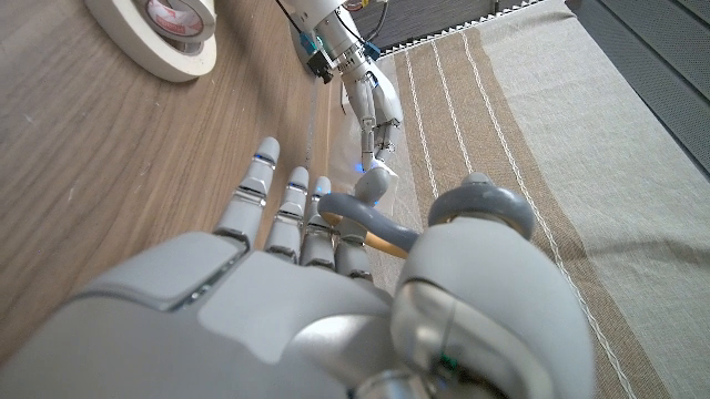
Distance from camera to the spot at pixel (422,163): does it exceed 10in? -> Yes.
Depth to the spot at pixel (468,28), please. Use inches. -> 38.1in.
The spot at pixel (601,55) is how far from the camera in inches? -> 28.7in.
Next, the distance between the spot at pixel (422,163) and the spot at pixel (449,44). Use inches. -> 20.6in.
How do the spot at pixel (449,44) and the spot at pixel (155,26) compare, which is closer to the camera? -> The spot at pixel (155,26).
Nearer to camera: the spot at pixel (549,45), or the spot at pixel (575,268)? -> The spot at pixel (575,268).
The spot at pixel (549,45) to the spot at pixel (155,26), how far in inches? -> 41.2in.
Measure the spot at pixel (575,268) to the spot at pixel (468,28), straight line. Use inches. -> 35.0in.
